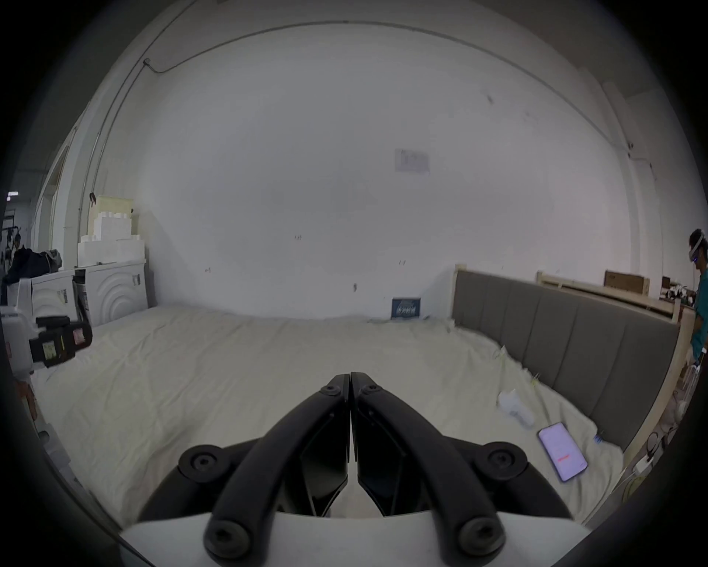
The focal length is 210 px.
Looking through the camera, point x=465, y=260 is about 119.8 cm away.
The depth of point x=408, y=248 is 118.3 cm.
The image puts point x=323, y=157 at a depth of 109.6 cm.
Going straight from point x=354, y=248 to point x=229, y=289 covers 83.6 cm.
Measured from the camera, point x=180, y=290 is 118.3 cm away.
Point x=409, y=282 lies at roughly 121.0 cm from the camera.
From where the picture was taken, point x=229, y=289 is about 118.9 cm away.
